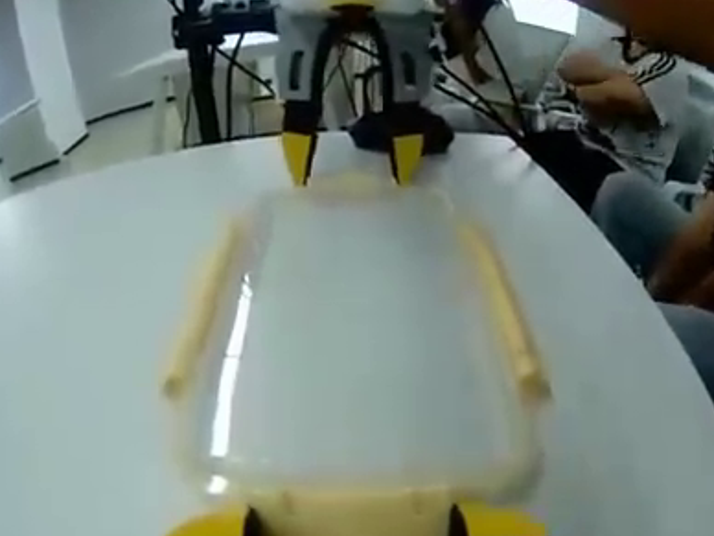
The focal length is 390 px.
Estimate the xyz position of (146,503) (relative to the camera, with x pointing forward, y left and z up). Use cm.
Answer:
(10.7, 7.7, -8.3)

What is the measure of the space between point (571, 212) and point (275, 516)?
279 mm

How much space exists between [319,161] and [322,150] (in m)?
0.025

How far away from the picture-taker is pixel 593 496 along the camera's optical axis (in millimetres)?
107

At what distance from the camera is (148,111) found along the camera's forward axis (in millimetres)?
3316

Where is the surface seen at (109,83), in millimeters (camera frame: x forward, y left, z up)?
(3171, 2544, 2076)

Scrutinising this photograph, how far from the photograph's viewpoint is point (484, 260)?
0.669 ft

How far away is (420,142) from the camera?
0.239 m

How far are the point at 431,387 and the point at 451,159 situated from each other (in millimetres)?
235

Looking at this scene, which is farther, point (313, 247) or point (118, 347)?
point (313, 247)

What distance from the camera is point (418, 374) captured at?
15.2 centimetres

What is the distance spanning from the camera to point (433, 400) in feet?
0.468

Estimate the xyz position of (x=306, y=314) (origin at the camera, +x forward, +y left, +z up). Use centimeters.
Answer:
(17.9, 2.4, -2.1)

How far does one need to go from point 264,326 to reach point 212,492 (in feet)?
0.262

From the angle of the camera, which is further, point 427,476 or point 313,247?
point 313,247

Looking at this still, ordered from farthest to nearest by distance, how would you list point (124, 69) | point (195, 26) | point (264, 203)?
point (124, 69), point (195, 26), point (264, 203)

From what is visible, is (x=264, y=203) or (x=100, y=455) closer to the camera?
(x=100, y=455)

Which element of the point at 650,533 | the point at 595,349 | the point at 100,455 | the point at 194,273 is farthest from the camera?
the point at 194,273

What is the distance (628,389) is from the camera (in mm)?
143

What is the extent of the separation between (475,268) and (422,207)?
0.219 ft

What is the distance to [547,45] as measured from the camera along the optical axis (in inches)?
44.89

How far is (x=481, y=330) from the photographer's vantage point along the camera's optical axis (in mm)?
171

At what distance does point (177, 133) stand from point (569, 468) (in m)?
2.706
